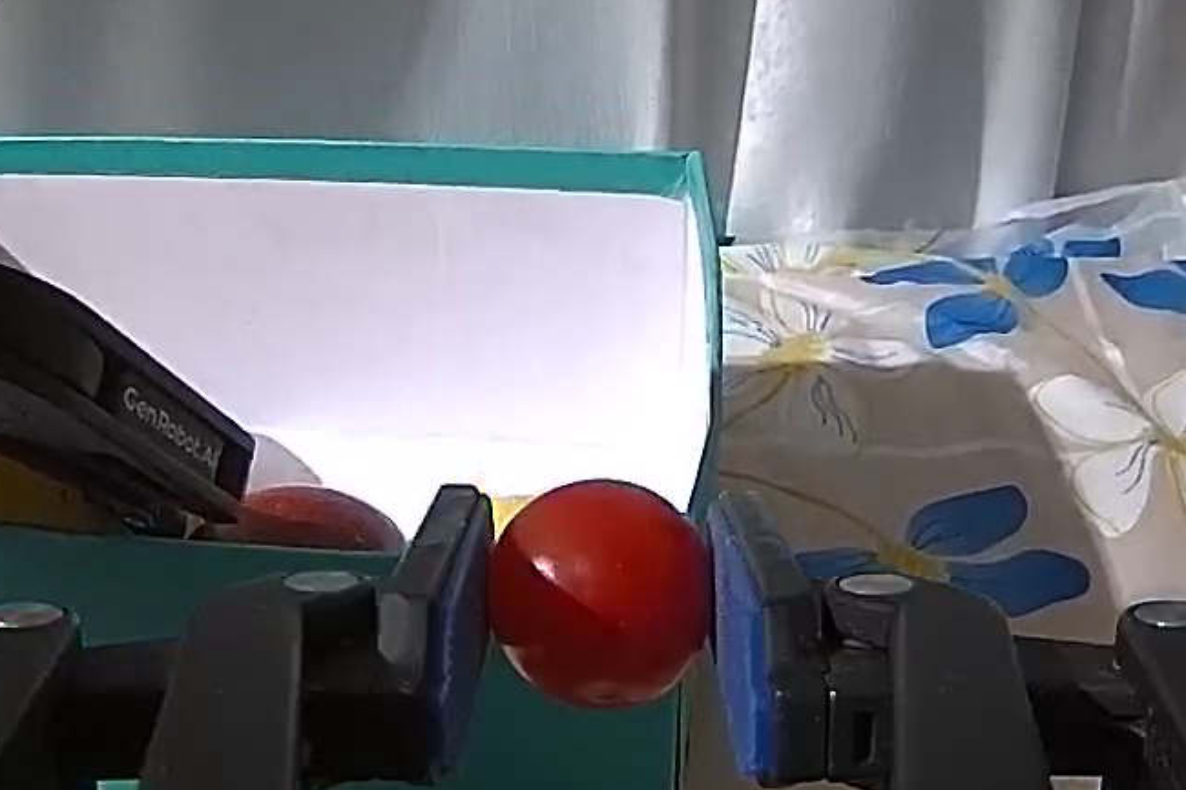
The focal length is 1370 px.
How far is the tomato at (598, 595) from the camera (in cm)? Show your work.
Physical size ≈ 2.3 cm
Edge pixels: (598, 480), (598, 708)
Size in the image = 708 − 480 = 228 px
Depth = focal length × physical size ÷ size in the image = 1370 × 2.3 ÷ 228 = 13.8 cm
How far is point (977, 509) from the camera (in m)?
0.42
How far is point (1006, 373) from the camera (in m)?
0.50
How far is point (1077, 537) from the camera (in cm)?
40.5
